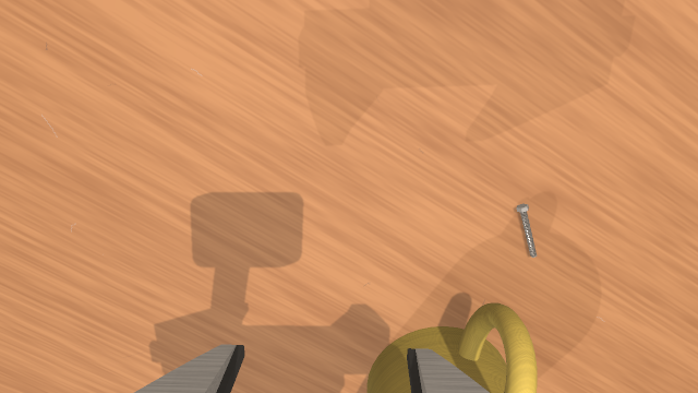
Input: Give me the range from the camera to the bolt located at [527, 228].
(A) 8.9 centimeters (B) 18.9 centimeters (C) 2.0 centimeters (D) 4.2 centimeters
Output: (B)
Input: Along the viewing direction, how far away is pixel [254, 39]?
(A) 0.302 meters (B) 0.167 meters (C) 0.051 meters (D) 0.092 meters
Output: (B)
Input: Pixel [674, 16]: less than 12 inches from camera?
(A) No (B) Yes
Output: (B)
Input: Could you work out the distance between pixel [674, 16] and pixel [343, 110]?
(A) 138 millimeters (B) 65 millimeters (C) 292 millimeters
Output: (A)
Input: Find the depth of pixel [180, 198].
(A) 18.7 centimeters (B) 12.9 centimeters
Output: (A)
